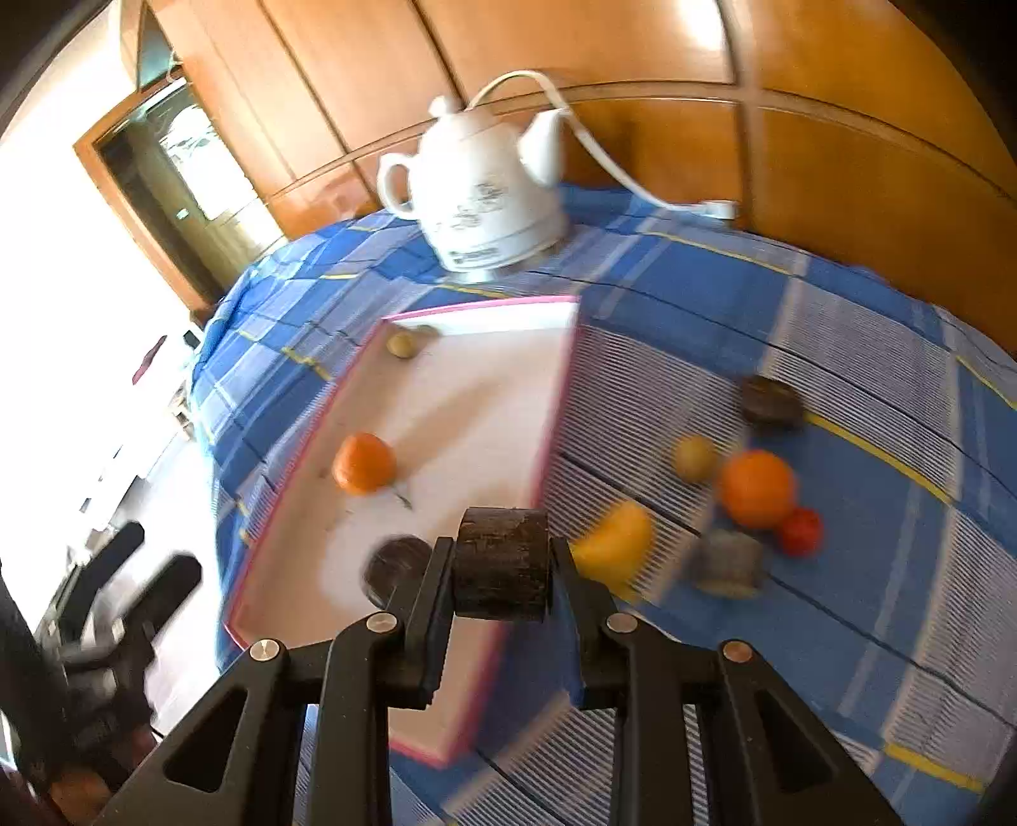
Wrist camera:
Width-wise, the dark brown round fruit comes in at three centimetres.
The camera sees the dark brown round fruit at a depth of ten centimetres.
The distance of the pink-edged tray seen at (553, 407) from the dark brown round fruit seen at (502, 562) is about thirteen centimetres.
